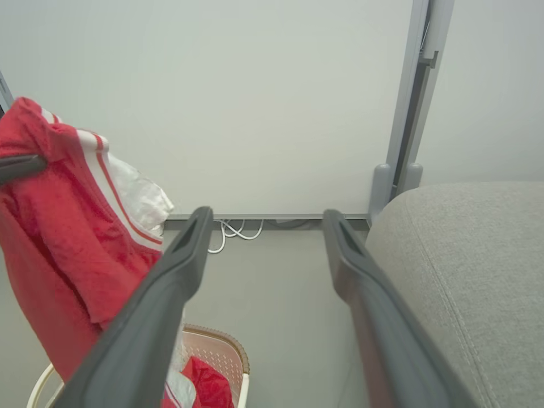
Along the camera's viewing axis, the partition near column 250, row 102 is 66 centimeters out.
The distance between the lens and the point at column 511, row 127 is 64 centimeters.
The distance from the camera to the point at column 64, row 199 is 17 centimeters.
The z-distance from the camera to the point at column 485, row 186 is 42 centimeters.
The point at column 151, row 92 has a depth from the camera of 66 centimeters.
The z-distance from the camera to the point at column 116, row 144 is 75 centimeters.
